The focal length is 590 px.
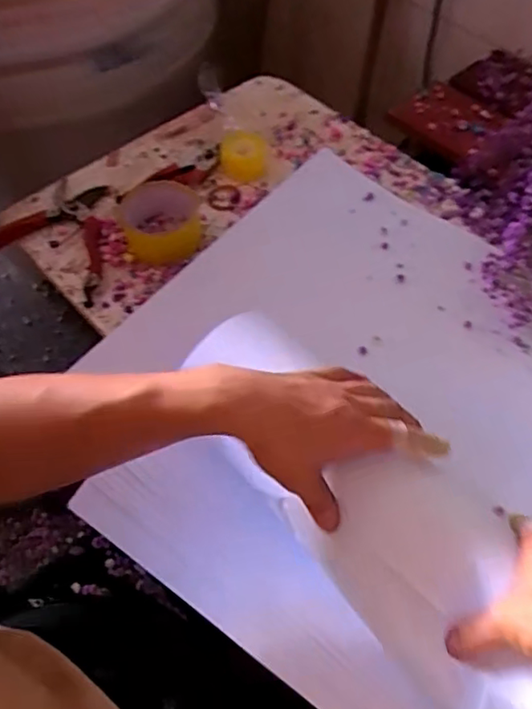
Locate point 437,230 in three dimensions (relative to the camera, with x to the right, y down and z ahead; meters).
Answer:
(0.213, -0.154, 0.737)

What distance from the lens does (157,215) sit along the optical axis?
2.429ft

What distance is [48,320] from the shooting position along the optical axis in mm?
1544

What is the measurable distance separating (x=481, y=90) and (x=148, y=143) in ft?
1.646

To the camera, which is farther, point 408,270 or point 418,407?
point 408,270

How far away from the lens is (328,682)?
0.458 metres

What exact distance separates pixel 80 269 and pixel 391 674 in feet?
1.786

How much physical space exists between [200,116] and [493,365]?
1.806ft

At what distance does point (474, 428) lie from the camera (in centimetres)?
57.9

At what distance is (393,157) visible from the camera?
0.826m

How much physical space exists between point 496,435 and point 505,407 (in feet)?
0.111

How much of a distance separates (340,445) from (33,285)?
1.354m

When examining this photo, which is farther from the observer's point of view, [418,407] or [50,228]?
[50,228]

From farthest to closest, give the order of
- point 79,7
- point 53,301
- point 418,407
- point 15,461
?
point 53,301
point 79,7
point 418,407
point 15,461

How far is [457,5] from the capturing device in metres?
1.001

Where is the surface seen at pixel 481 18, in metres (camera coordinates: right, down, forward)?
(0.366, -0.573, 1.011)

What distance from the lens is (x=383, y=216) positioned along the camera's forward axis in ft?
2.415

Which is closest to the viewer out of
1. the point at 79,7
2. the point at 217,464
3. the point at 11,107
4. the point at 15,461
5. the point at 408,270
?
the point at 15,461

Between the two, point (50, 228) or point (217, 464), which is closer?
point (217, 464)

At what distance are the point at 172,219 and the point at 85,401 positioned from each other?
0.390 meters

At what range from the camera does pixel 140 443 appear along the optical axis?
0.415m

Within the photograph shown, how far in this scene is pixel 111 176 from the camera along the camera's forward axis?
2.726ft

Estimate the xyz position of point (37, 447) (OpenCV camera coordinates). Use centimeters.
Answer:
(-15.7, 6.4, 40.7)
